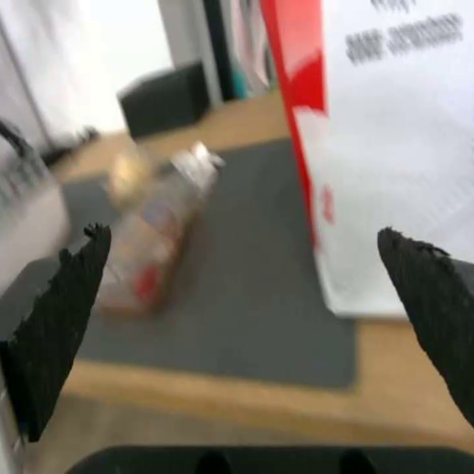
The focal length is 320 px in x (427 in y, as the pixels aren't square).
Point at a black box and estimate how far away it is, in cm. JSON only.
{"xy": [164, 101], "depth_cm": 78.8}
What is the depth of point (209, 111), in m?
0.851
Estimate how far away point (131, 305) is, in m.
0.353
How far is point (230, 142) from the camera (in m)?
0.648
